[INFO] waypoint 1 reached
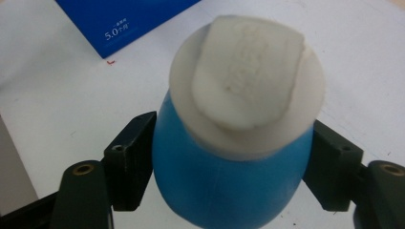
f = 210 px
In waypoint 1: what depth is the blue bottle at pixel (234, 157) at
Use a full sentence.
Along the camera's viewing axis, the blue bottle at pixel (234, 157) is 6.2 cm out.
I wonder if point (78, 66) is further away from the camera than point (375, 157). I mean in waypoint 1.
Yes
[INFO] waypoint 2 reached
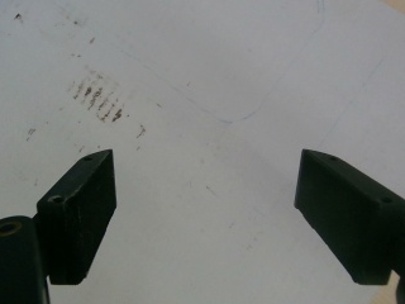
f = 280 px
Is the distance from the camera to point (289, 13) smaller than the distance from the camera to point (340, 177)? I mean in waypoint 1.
No
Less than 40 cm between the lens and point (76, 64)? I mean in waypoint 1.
Yes
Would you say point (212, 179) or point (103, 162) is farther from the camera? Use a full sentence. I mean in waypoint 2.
In terms of distance to the camera, between point (212, 179) and point (103, 162) the larger belongs to point (212, 179).
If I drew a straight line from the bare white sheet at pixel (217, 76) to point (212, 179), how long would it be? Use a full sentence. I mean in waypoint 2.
The direct distance between the bare white sheet at pixel (217, 76) and point (212, 179) works out to 11.0 cm.
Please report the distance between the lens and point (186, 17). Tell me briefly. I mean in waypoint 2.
Point (186, 17) has a depth from the camera of 30.6 cm.
